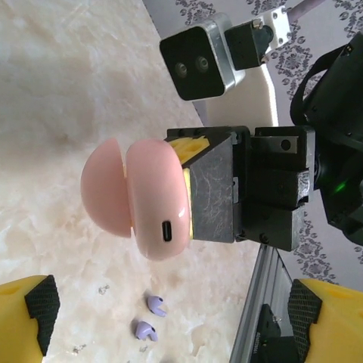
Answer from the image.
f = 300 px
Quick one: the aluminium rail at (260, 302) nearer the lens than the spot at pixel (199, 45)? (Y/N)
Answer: N
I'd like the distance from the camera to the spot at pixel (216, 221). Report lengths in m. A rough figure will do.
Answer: 0.15
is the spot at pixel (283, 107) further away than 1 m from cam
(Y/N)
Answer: N
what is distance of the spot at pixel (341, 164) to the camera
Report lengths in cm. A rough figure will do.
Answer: 24
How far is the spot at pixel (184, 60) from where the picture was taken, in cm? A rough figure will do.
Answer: 18
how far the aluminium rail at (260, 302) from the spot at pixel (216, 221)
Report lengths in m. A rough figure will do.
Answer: 0.48
